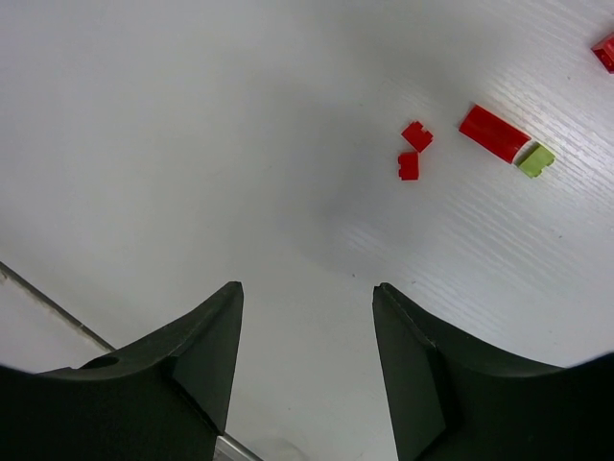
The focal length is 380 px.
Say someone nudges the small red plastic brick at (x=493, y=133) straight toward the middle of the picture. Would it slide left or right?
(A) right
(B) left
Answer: B
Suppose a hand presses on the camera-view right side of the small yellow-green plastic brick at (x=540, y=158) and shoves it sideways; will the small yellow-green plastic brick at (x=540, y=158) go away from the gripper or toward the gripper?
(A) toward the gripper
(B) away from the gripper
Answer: A
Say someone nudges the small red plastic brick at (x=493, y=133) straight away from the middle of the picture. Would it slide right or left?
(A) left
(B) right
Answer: B
